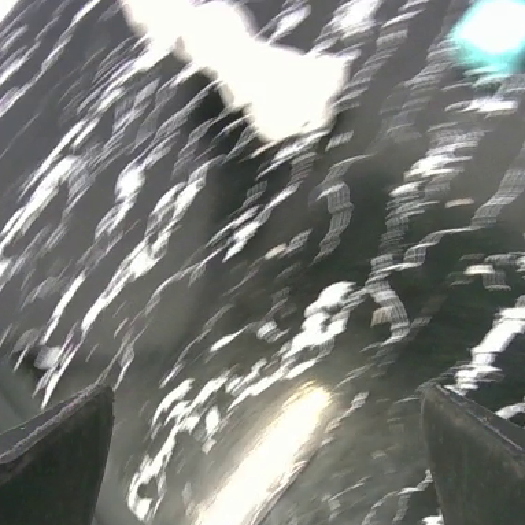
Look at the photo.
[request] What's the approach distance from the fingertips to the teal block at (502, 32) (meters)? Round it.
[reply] 0.29 meters.
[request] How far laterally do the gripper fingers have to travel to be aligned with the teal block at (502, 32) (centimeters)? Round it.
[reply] 15 centimeters right or so.
